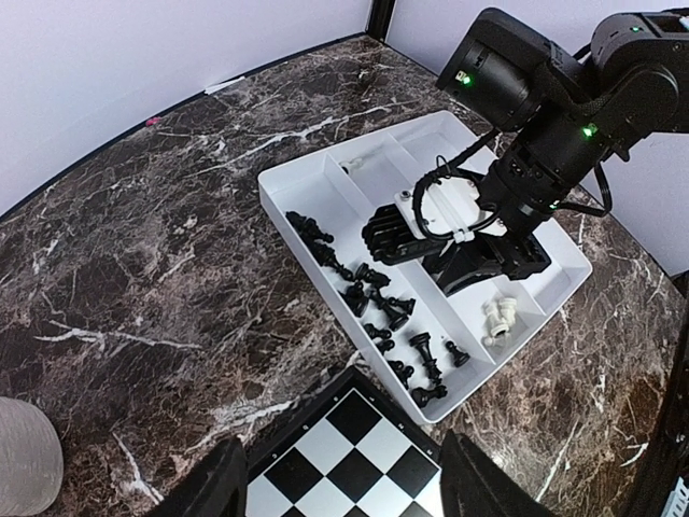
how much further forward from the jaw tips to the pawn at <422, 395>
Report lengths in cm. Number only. 15.0
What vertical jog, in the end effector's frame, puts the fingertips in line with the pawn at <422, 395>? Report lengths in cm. down by 12.7
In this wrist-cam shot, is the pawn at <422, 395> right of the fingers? yes
